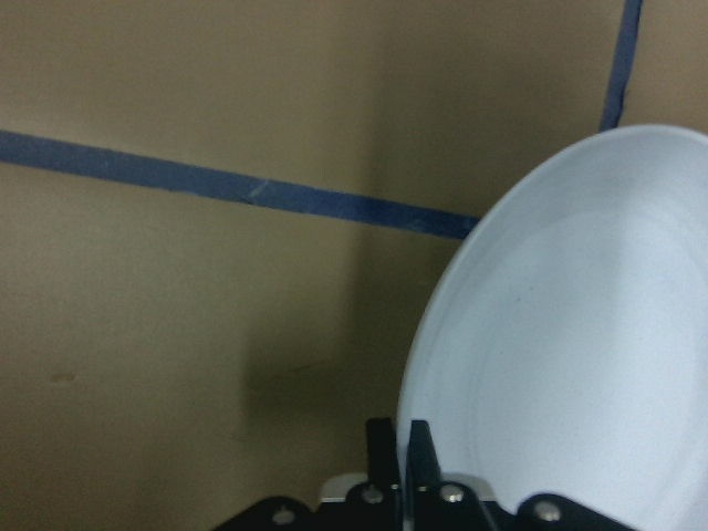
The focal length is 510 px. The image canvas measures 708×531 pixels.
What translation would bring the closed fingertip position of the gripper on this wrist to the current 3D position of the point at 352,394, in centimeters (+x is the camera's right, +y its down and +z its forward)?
(-1.4, -0.8, 4.1)

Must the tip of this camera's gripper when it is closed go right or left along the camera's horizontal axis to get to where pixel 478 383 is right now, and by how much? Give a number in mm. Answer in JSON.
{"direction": "right", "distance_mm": 33}

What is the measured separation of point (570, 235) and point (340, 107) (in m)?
0.098

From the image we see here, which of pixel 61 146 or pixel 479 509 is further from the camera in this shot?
pixel 61 146

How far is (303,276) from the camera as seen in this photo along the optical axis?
19.1 cm

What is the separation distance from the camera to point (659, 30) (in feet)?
0.715

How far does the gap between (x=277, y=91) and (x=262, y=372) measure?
0.102m

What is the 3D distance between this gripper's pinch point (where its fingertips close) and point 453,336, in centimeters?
4.6

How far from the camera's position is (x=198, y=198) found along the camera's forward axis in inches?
7.04

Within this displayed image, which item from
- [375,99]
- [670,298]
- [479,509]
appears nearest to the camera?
[479,509]

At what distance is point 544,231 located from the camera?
0.189 meters

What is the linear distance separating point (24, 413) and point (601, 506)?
0.227 metres

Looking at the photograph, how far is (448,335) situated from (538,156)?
0.085 m

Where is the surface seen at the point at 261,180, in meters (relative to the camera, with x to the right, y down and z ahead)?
(-0.034, -0.031, 0.183)

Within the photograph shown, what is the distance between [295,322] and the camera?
19.2 cm

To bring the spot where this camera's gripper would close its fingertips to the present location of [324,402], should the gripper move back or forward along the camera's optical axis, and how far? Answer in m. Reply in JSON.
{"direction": "forward", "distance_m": 0.038}

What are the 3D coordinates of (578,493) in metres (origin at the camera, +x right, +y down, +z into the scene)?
(0.092, 0.094, 0.213)

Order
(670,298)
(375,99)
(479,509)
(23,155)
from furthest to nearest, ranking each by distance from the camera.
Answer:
(670,298), (375,99), (23,155), (479,509)

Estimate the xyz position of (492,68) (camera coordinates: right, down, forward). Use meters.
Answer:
(0.053, -0.078, 0.201)

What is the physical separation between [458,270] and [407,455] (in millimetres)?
68

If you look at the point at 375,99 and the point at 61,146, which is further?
the point at 375,99

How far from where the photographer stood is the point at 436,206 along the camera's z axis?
201 mm

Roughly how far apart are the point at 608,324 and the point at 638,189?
5.4cm

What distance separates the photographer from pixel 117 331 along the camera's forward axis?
0.581ft

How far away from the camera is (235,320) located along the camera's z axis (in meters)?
0.187

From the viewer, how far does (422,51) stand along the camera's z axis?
0.193 m
